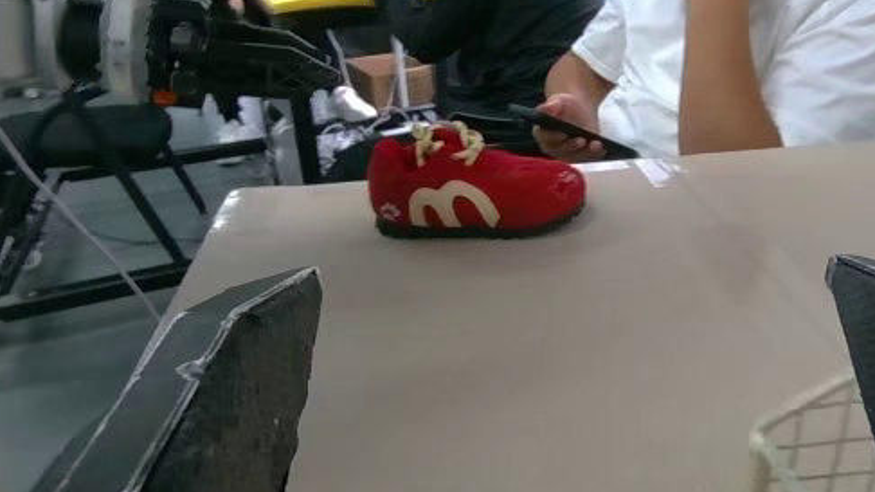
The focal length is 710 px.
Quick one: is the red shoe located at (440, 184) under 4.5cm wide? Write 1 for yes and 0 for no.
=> 0
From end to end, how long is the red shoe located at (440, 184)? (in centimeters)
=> 15.5cm
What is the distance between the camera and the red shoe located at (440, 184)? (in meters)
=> 0.492m
